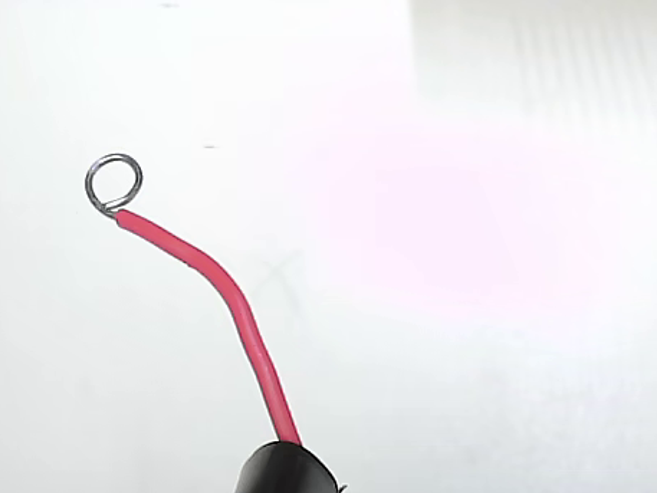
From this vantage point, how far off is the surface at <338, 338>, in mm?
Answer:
Maybe 252 millimetres.
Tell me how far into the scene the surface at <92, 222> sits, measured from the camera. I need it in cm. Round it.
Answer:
It's 27 centimetres away.
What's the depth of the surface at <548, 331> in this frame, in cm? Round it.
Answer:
Close to 25 centimetres.
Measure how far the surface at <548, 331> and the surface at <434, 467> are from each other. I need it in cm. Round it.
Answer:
That's roughly 5 centimetres.
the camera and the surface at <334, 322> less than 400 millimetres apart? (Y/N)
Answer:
Y
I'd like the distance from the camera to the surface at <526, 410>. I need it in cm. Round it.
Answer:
The depth is 24 centimetres.
